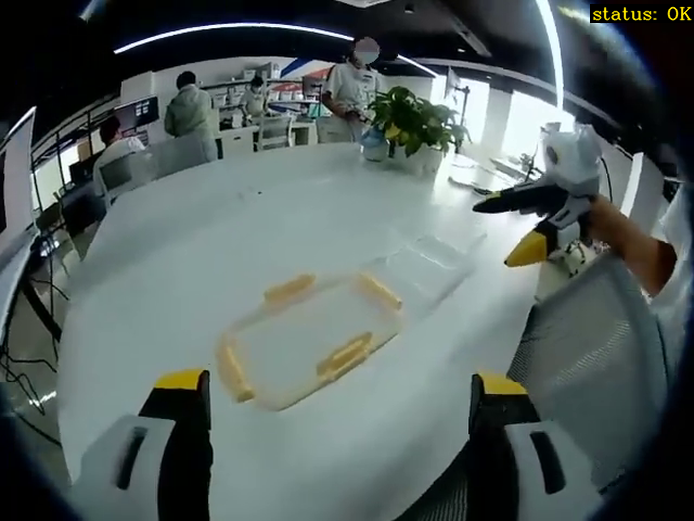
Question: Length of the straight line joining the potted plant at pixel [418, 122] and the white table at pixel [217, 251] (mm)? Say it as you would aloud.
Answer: seven hundred thirty-two millimetres

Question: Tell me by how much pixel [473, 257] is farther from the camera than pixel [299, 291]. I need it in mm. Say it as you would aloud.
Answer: eighty-seven millimetres

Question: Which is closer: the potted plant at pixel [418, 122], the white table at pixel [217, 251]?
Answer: the white table

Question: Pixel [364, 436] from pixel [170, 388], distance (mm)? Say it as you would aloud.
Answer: one hundred fifty-five millimetres

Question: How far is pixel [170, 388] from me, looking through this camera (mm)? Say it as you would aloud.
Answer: sixty-five millimetres

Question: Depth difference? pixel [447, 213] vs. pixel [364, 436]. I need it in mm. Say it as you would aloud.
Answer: three hundred fifty-one millimetres

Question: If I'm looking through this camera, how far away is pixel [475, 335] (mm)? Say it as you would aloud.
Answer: two hundred thirty-seven millimetres

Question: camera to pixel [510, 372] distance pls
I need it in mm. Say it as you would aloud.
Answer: one hundred ninety-eight millimetres

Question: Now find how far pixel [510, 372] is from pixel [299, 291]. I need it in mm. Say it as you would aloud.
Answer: two hundred eighty millimetres

